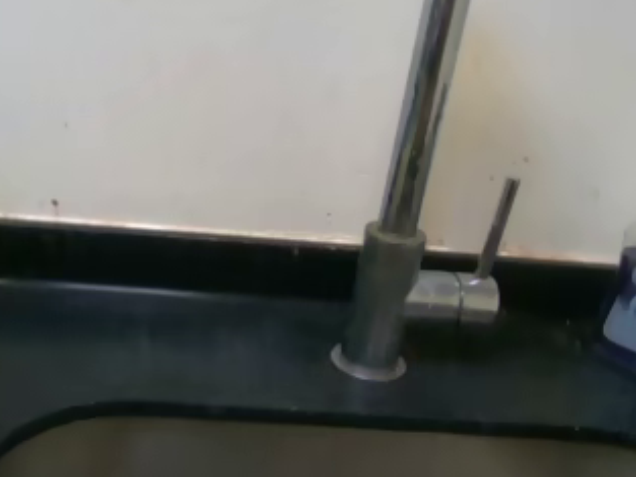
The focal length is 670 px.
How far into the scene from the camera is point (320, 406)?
1.287 feet

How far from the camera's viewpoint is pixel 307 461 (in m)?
0.393

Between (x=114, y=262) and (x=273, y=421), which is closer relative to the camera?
(x=273, y=421)

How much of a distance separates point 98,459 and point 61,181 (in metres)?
0.210

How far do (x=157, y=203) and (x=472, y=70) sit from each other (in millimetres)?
241

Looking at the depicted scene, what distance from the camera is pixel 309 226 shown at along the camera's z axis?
510mm

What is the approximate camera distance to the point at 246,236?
49.6 cm

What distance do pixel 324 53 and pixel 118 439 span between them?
0.286 meters

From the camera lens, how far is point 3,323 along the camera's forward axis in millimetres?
424

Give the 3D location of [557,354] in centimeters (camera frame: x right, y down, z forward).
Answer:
(16.9, 8.4, 49.9)

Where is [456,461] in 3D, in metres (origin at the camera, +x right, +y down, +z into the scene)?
(0.082, 0.136, 0.408)

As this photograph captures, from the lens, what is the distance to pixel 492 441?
409 mm

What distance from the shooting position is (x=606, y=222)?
1.795 feet

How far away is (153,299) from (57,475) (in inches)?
6.48

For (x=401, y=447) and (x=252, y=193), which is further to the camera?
(x=252, y=193)

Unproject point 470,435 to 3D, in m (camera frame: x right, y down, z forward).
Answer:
(0.090, 0.119, 0.407)

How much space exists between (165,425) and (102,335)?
9.0 centimetres

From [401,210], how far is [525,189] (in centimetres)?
17.0

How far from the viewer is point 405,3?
46.4 centimetres

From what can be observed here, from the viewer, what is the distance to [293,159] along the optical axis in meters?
0.491
